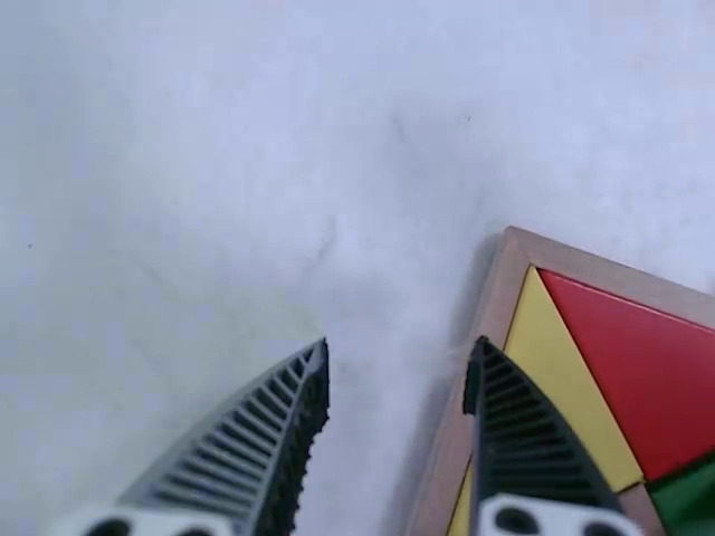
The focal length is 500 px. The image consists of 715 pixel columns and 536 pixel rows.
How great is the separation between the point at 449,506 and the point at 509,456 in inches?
2.55

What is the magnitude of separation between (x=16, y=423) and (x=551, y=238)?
174 millimetres

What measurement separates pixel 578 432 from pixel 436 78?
0.12m

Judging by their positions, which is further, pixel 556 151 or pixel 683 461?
pixel 556 151

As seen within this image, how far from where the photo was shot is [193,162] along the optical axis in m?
0.16

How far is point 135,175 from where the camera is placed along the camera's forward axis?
16.2 centimetres

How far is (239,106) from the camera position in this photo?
16.6cm

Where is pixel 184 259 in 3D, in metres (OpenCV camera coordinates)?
(-0.054, -0.003, 0.159)

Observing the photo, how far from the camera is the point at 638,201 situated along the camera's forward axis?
164mm

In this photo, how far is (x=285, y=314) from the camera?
0.516ft

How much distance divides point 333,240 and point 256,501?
0.306 ft

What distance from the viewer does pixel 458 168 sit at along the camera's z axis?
16.4cm

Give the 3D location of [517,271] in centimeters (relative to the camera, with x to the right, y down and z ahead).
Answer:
(4.8, 0.1, 15.2)

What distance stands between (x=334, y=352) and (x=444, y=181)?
6.5cm

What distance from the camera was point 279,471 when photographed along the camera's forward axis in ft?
0.29

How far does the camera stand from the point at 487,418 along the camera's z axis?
3.93 inches

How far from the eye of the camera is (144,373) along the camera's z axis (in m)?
0.15

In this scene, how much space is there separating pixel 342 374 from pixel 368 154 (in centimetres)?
7.1

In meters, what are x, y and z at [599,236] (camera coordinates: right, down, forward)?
(0.078, -0.011, 0.162)

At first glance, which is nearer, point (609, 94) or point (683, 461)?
point (683, 461)
